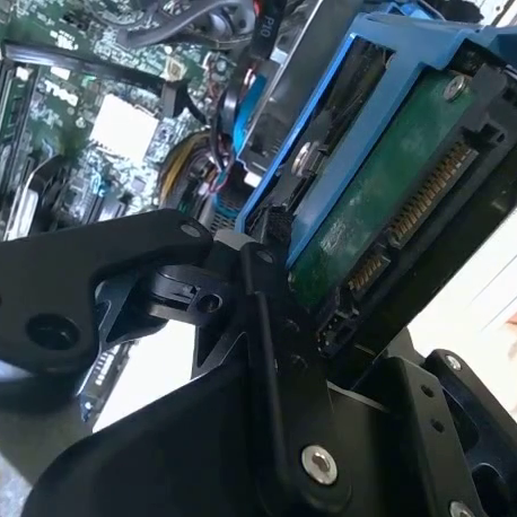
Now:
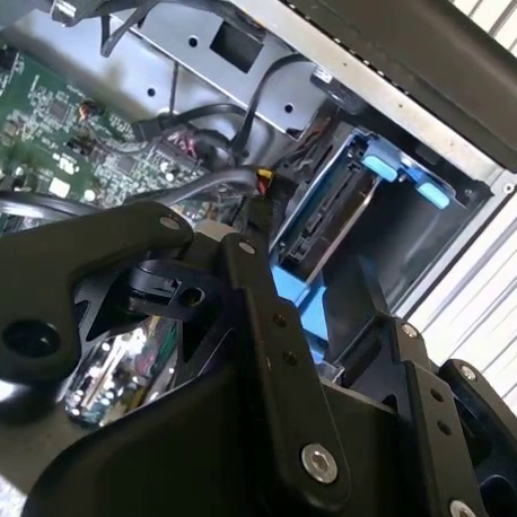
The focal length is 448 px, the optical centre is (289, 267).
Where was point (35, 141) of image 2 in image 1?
[31, 18]
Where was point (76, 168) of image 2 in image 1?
[74, 46]
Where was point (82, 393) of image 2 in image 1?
hidden
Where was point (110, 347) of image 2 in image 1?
hidden
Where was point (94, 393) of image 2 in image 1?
hidden
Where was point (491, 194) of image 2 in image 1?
[482, 17]
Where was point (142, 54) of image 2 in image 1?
out of view
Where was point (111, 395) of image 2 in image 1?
hidden
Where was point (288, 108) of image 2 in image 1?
out of view
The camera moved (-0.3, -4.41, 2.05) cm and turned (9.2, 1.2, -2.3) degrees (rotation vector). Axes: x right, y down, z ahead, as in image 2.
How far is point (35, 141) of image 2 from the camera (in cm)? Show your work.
Same point in image 1: (31, 18)
Lens distortion: small
With the camera's turn undone = (31, 18) rotated by (-9.2, -1.2, 2.3) degrees = (46, 93)
Parallax in y = 93 − 141 = -48 px
Pixels from centre = 93 − 267 = -174 px
Depth = (focal length × move down − pixels from centre × move ahead) ÷ parallax = (448 × (-4.41) − (-174) × 2.05) ÷ (-48) = (-1975.68 − (-356.7)) ÷ (-48) = -1618.98 ÷ (-48) = 33.7 cm
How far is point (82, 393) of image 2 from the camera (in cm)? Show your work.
Same point in image 1: hidden, so can't triangulate
Estimated depth ≈ 40.3 cm
